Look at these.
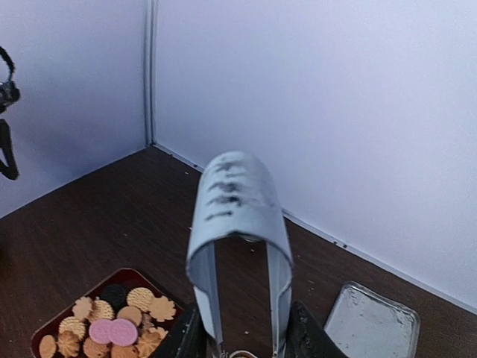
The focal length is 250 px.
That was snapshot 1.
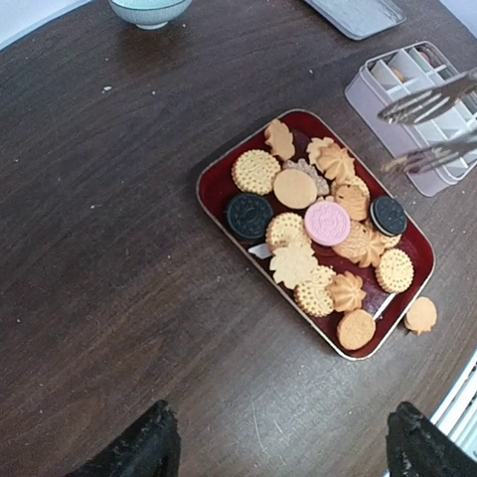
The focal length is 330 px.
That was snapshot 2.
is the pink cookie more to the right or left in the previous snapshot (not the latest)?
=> Left.
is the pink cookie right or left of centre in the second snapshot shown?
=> Right.
